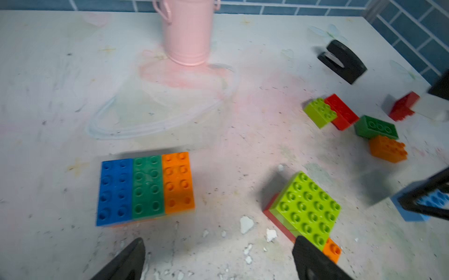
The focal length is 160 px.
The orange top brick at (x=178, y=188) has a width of 1.2 in.
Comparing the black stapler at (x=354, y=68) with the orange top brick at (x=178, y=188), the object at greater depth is the black stapler.
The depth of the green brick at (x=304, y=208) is 7.4 in.
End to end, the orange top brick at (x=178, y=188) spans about 2.5 in.
